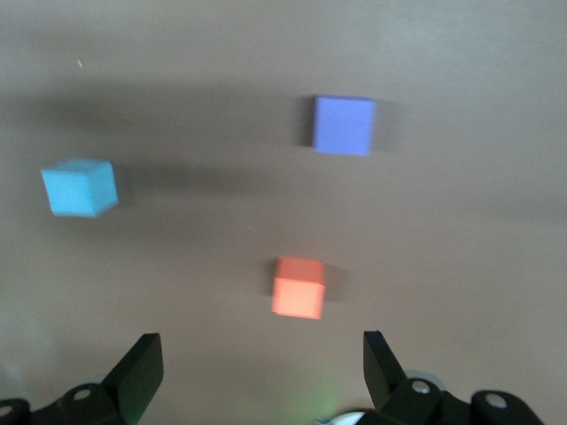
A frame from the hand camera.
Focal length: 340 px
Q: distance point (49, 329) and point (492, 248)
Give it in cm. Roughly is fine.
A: about 78cm
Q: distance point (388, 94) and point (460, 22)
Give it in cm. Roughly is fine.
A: about 10cm
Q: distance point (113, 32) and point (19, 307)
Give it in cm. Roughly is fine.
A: about 53cm
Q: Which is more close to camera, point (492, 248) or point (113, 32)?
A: point (113, 32)
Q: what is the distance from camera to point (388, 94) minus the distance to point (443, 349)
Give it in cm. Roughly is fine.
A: about -16cm
